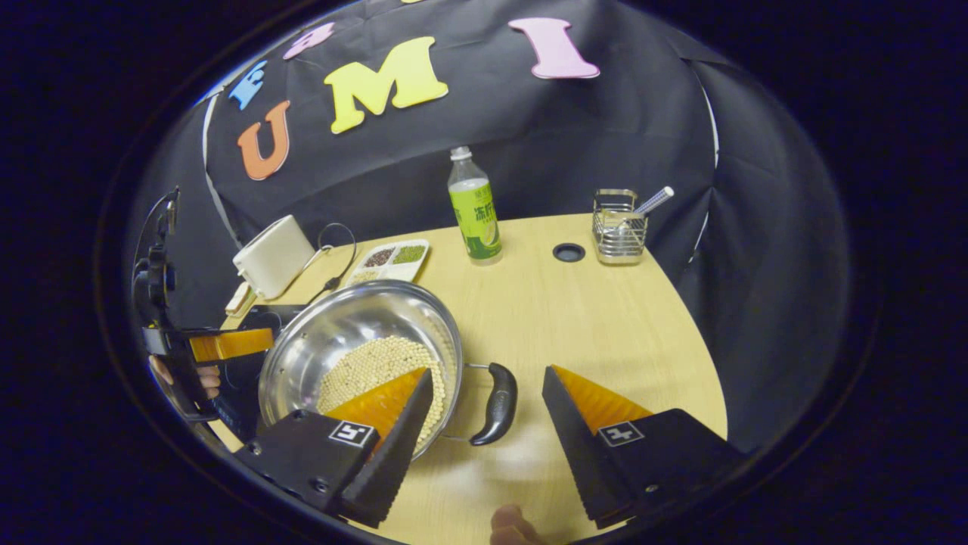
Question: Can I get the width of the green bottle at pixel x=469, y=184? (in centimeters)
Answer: 6.1 cm.

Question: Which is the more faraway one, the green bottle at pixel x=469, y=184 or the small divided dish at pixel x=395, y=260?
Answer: The small divided dish.

